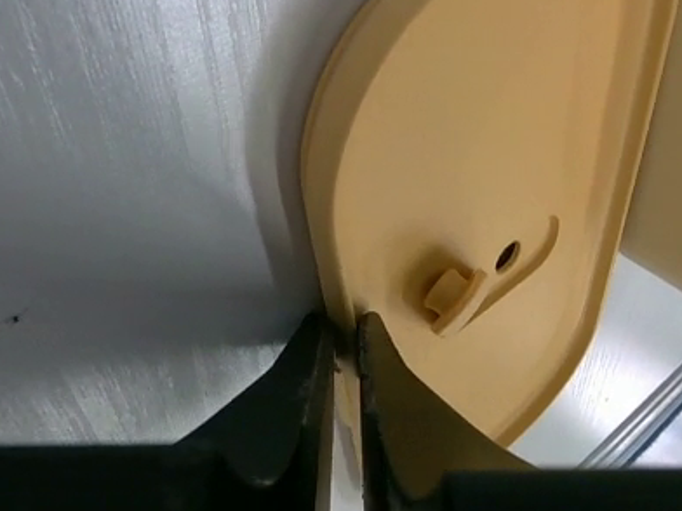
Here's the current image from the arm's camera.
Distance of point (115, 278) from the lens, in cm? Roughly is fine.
About 11 centimetres.
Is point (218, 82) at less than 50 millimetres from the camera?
No.
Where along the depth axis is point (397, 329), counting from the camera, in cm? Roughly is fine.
About 16 centimetres.
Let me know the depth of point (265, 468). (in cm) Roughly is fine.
About 7 centimetres.
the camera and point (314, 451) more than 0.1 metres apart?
No.
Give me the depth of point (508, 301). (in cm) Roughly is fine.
About 18 centimetres.
